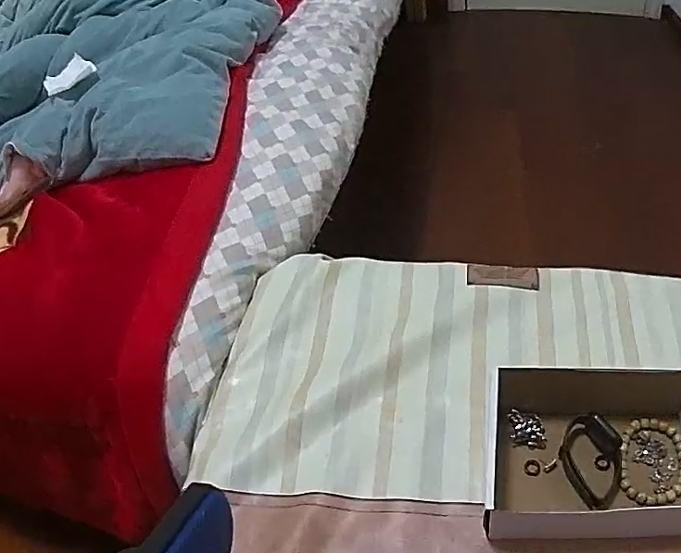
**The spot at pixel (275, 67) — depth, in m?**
0.935 m from the camera.

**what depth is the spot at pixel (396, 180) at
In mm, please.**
The depth is 1463 mm.

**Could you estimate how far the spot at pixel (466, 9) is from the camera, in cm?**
It's roughly 224.0 cm from the lens.

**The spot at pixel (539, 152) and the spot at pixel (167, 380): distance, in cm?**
Somewhere around 125.1 cm.

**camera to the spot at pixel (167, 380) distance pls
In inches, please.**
Estimated at 20.9 in.

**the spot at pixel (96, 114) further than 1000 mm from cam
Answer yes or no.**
No.

